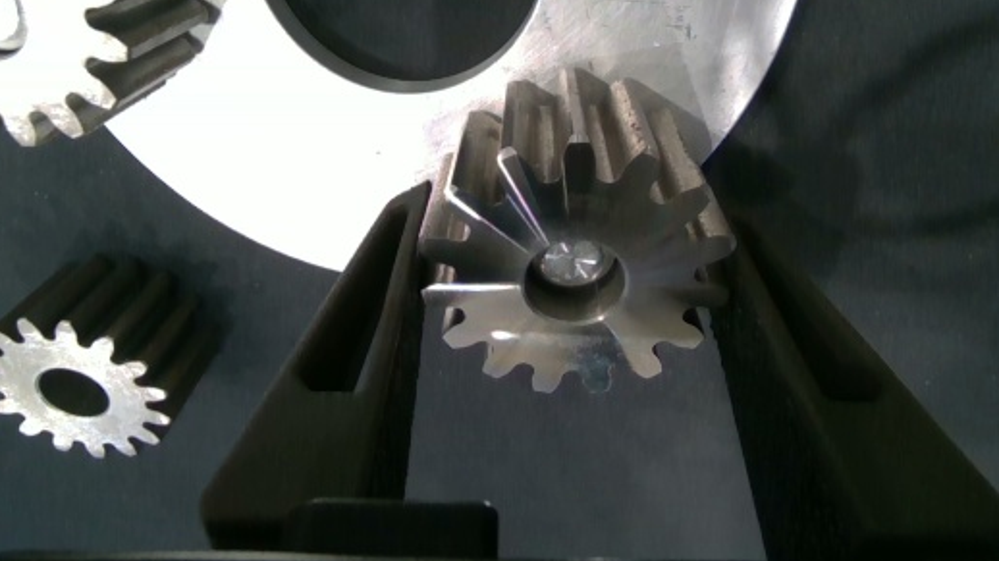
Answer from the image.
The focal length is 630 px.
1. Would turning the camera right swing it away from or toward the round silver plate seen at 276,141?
Away from
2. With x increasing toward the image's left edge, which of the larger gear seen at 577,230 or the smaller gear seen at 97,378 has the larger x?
The smaller gear
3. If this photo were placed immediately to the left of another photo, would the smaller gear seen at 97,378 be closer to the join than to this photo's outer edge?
No
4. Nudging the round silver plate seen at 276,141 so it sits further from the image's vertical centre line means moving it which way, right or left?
Left
